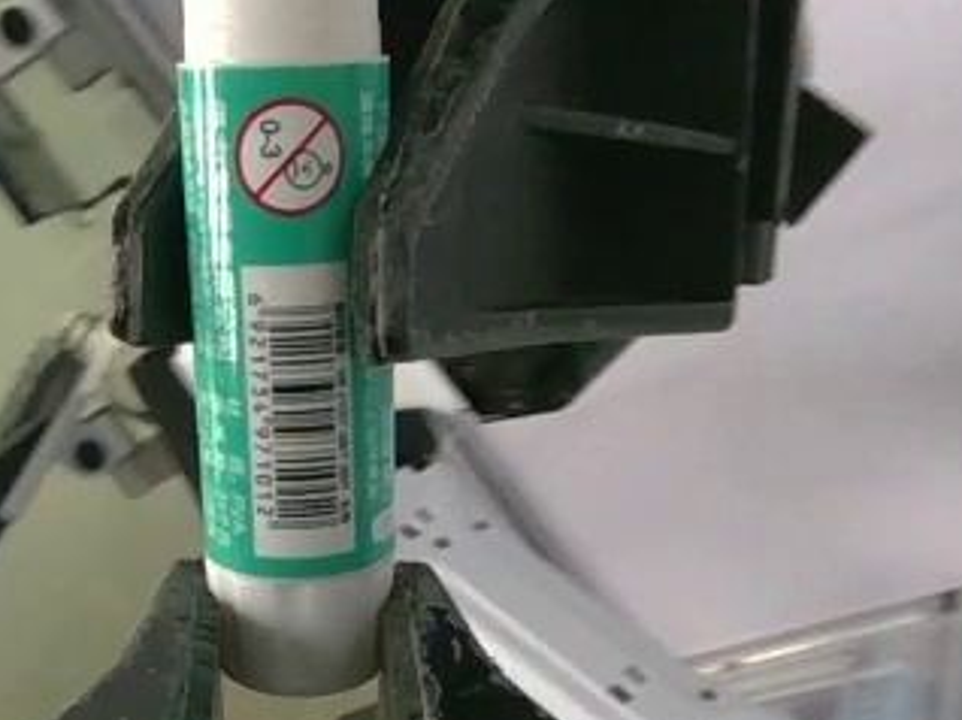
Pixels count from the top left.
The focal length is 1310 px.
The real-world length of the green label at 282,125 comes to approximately 0.046 m.
